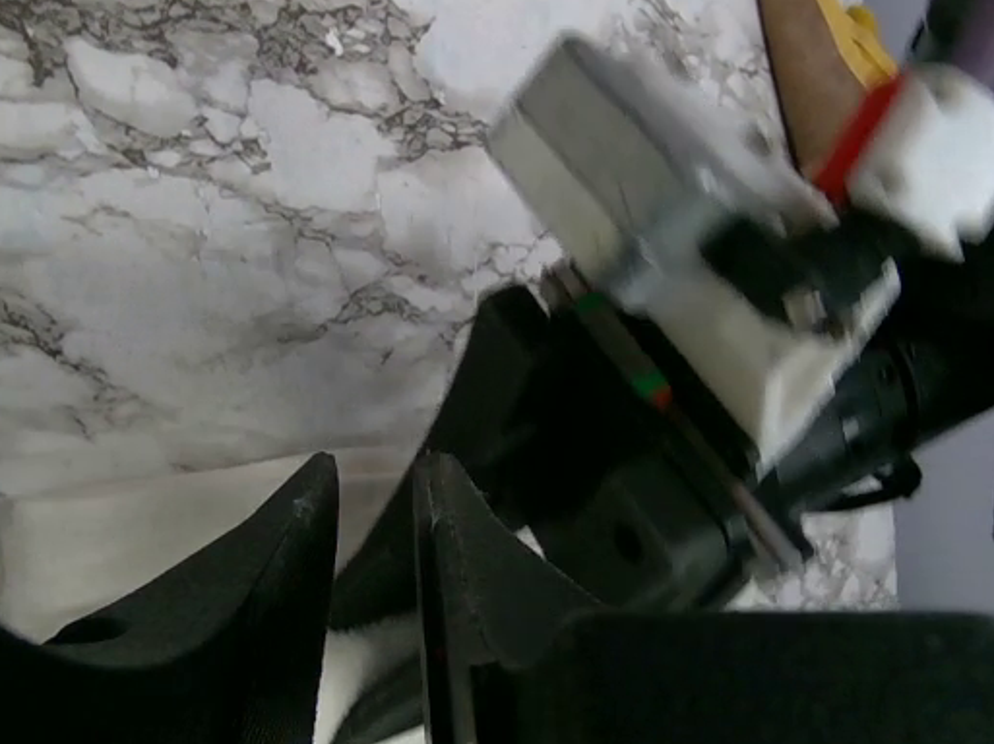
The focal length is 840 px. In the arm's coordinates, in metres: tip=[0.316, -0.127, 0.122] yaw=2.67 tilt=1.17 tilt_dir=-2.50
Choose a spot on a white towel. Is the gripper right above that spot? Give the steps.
White towel: at (130, 531)
Where the gripper would land: (89, 462)
Error right in the picture ≈ 0.001 m
Error up in the picture ≈ -0.017 m
Picture right, in the arm's axes = (cos(yaw), sin(yaw)) = (cos(2.67), sin(2.67)) = (-0.891, 0.454)
Picture up, in the arm's axes = (-sin(yaw), cos(yaw)) = (-0.454, -0.891)
Move = error right × picture right + error up × picture up = 0.001 × (-0.891, 0.454) + (-0.017) × (-0.454, -0.891) = (0.007, 0.016) m
New position = tip + move = (0.316, -0.127) + (0.007, 0.016) = (0.323, -0.111) m
Distance to move = √(0.007² + 0.016²) = 0.017 m
Lined up (within 0.02 m)? 0.017 < 0.02, so yes
